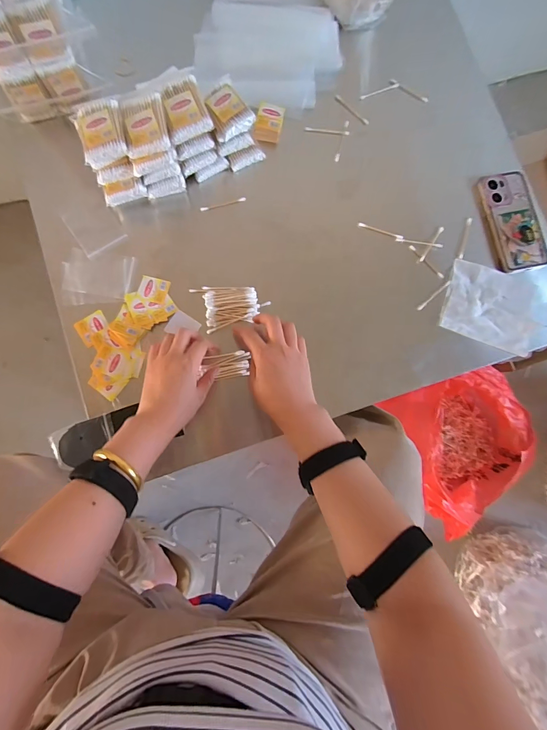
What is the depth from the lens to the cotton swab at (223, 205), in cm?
55.5
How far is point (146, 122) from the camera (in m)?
0.456
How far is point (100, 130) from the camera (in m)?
0.455
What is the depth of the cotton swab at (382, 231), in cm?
56.4
